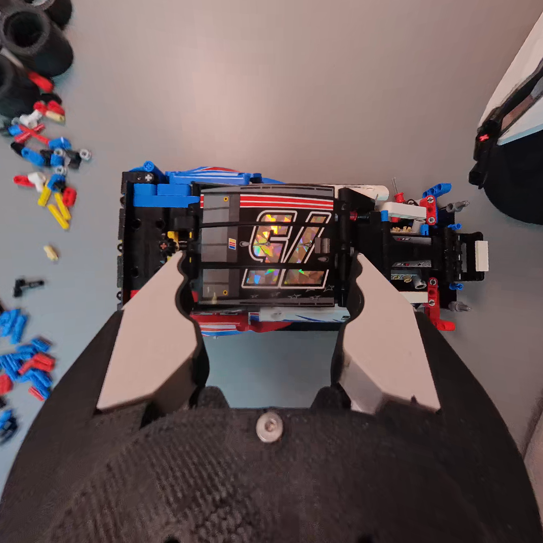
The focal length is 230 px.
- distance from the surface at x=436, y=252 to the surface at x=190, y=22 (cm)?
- 29.0 cm or so.
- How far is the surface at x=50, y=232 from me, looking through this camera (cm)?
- I'd say 19.8 cm.
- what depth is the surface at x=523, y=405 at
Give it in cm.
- About 20.2 cm from the camera.
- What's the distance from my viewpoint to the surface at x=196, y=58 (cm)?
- Maybe 20.6 cm.
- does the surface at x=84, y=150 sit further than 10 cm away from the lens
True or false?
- True
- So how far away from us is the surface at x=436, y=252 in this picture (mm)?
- I'd say 164 mm.
